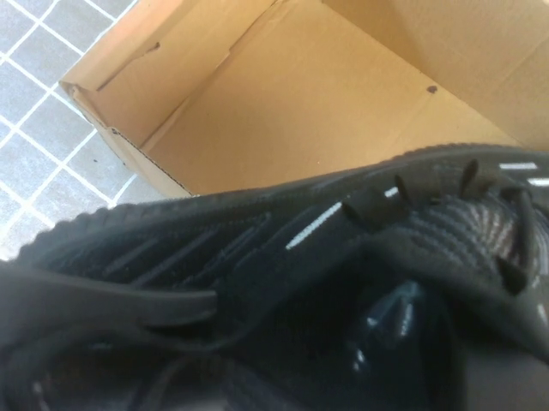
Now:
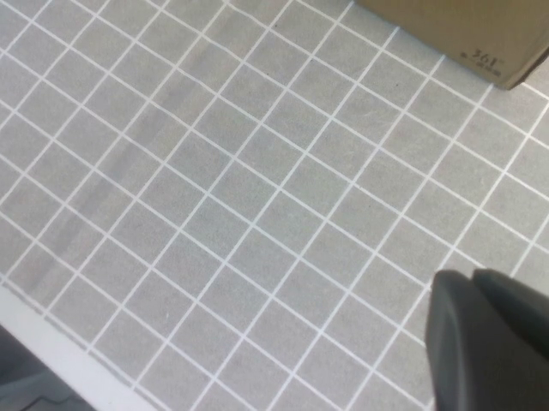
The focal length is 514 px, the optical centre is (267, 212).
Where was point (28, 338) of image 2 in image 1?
out of view
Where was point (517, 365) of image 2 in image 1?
on the gripper
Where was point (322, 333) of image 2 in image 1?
out of view
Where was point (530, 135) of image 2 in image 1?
out of view
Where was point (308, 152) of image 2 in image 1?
out of view
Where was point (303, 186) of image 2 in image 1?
out of view
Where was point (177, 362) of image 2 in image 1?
out of view
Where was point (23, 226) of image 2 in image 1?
out of view
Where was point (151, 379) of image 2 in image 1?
out of view
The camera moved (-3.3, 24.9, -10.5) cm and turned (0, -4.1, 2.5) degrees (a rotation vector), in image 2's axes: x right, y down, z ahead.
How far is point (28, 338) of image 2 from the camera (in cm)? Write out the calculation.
Same point in image 1: out of view, so can't triangulate
Depth ≈ 42.3 cm
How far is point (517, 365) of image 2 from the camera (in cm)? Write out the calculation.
Same point in image 1: it moves with the camera, so can't triangulate
Depth ≈ 7.8 cm
